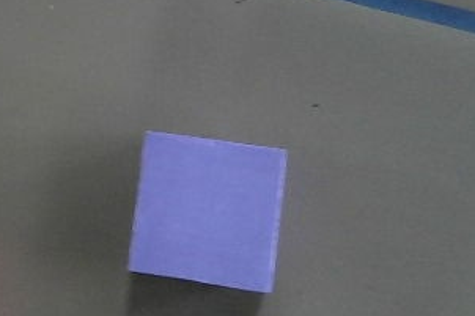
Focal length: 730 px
How wide does the purple block at pixel (208, 194) measure? -> 2.3 in
Need depth of the purple block at pixel (208, 194) from the camera. -> 11.9 in
